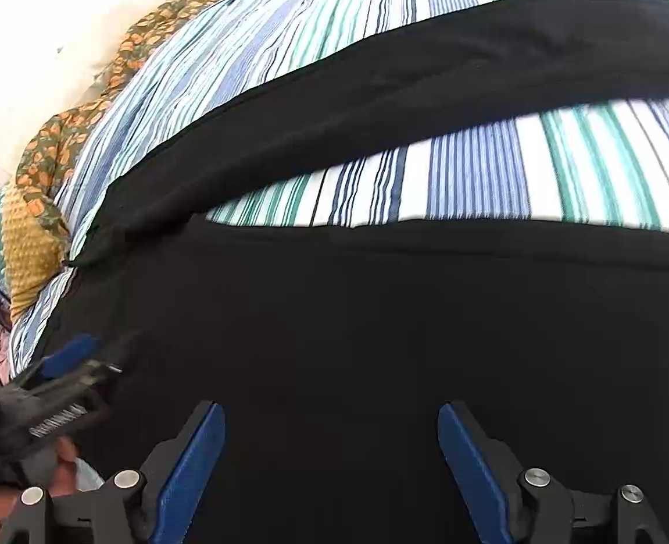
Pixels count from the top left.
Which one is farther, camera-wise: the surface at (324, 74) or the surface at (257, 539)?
the surface at (324, 74)
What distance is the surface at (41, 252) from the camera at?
about 19.6 inches
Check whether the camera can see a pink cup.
nope
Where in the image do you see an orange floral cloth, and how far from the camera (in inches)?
(138, 46), 32.3 inches
